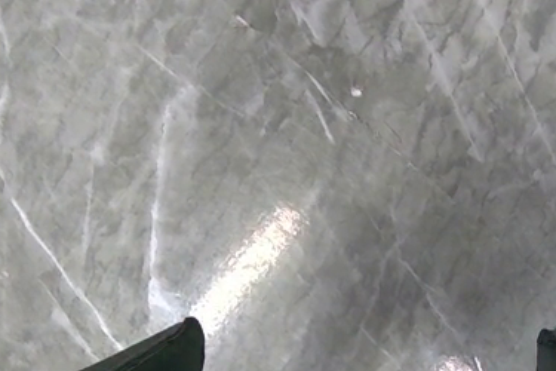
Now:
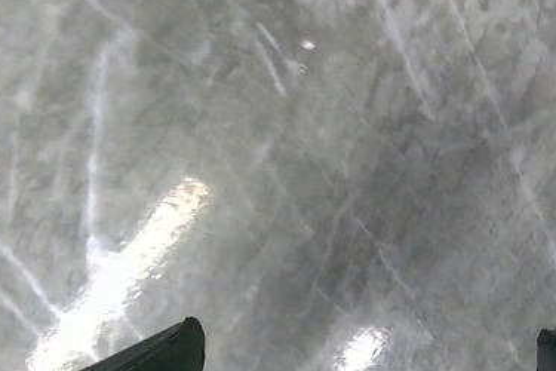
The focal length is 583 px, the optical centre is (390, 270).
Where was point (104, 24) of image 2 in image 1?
[168, 82]
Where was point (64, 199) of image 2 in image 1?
[130, 244]
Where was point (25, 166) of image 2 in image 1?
[97, 214]
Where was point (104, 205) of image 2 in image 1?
[165, 249]
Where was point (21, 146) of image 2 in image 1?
[94, 195]
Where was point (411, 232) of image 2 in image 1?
[459, 275]
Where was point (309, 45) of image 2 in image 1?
[357, 93]
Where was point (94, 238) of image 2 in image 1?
[155, 280]
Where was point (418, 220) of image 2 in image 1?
[467, 263]
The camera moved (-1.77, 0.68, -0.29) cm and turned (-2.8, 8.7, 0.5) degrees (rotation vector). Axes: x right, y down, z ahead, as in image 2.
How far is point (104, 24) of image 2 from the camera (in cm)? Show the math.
In image 1: (168, 82)
Lens distortion: small
Corrected for the turn = (168, 82) rotated by (2.8, -8.7, -0.5) degrees = (52, 37)
Shift in x = 52 - 104 = -52 px
Pixels from centre = 52 - 390 = -338 px
Depth = (focal length × move right - pixels from centre × move ahead) / shift = (583 × (-1.77) - (-338) × (-0.29)) / (-52) = (-1031.91 - 98.02) / (-52) = -1129.93 / (-52) = 21.7 cm
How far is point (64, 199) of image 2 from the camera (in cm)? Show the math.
In image 1: (130, 244)
Lens distortion: small
Corrected for the turn = (130, 244) rotated by (2.8, -8.7, -0.5) degrees = (14, 215)
Shift in x = 14 - 64 = -50 px
Pixels from centre = 14 - 390 = -376 px
Depth = (focal length × move right - pixels from centre × move ahead) / shift = (583 × (-1.77) - (-376) × (-0.29)) / (-50) = (-1031.91 - 109.04) / (-50) = -1140.95 / (-50) = 22.8 cm
